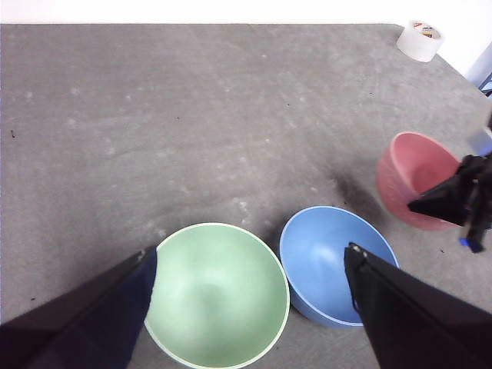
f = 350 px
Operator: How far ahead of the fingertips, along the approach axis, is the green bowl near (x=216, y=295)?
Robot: 0.231 m.
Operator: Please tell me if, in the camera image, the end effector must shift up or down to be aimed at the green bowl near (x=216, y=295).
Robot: Down.
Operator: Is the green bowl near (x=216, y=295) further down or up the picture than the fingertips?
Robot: Down.
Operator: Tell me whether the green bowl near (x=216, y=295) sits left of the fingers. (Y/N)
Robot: Y.
